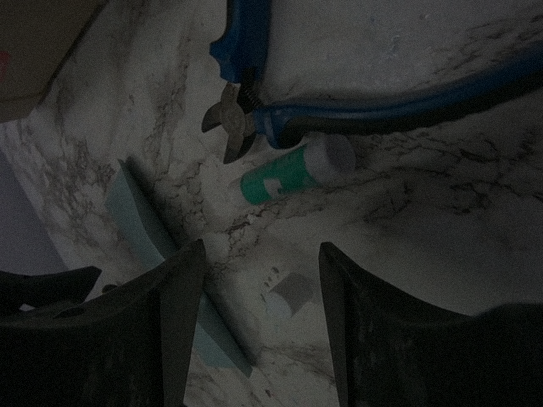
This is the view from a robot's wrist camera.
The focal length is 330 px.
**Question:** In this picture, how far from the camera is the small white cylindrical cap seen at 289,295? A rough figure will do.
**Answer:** 19 centimetres

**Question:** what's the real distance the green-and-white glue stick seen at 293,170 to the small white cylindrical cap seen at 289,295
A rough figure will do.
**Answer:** 8 centimetres

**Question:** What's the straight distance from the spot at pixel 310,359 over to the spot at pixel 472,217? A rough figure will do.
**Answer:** 16 centimetres

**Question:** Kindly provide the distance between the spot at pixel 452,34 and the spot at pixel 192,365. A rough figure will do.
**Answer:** 44 centimetres

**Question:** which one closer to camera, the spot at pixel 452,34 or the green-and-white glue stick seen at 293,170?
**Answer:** The spot at pixel 452,34

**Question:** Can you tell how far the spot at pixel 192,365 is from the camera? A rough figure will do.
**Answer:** 42 centimetres

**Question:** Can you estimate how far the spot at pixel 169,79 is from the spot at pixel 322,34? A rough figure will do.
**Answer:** 12 centimetres

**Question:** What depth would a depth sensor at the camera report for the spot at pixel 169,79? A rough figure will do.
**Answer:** 21 centimetres

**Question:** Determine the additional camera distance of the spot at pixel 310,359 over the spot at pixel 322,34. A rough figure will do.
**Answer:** 10 centimetres

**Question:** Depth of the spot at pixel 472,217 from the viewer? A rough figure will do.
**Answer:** 12 centimetres

